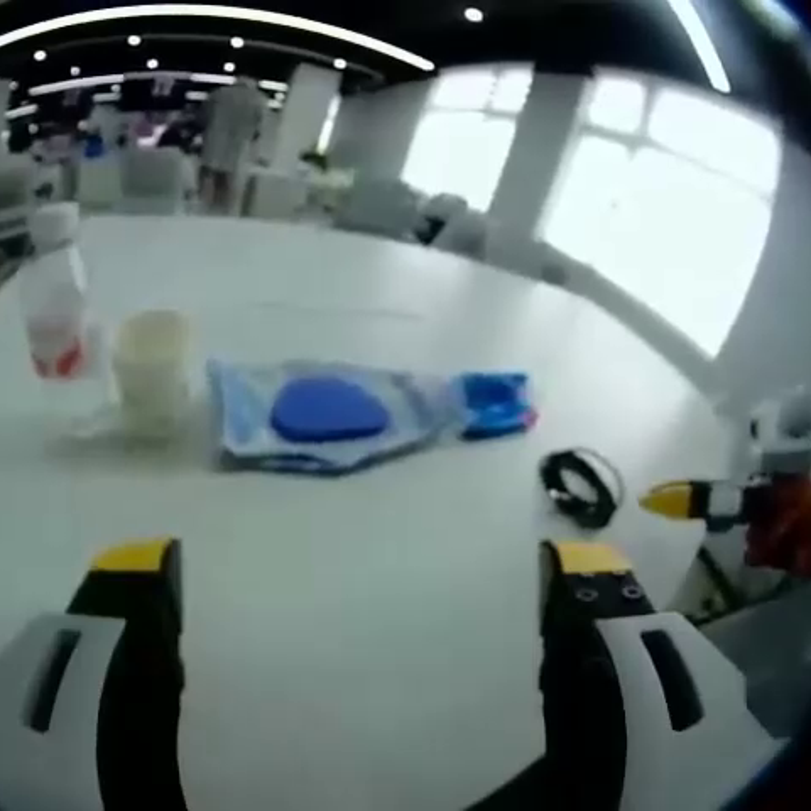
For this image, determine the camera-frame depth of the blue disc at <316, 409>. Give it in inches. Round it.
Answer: 12 in
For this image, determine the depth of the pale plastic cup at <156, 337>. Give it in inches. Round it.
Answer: 9 in
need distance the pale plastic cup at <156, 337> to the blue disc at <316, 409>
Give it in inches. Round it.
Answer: 6 in
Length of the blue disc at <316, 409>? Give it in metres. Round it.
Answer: 0.11 m
